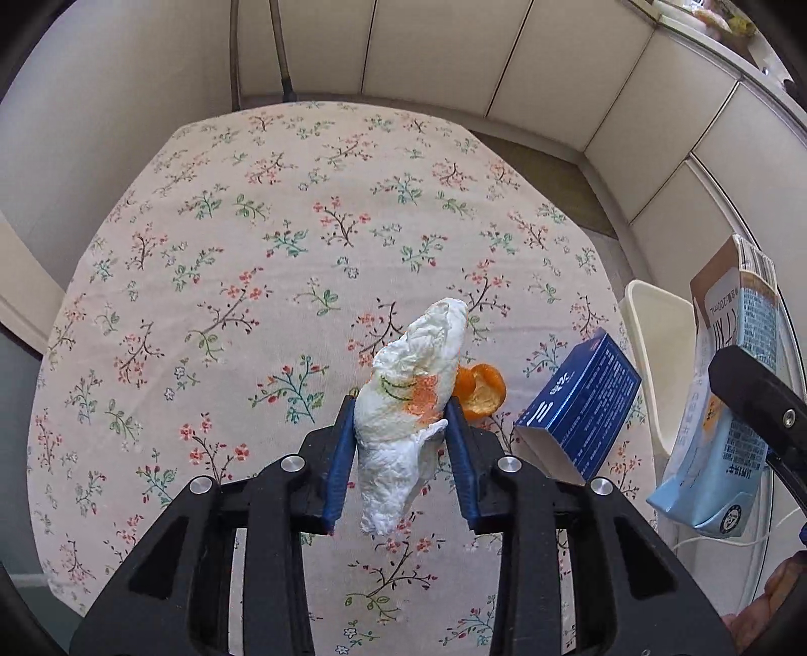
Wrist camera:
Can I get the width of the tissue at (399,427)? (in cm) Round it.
About 3 centimeters
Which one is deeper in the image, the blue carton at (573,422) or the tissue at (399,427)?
The blue carton
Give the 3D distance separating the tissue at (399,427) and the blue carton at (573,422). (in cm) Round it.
About 14 centimeters
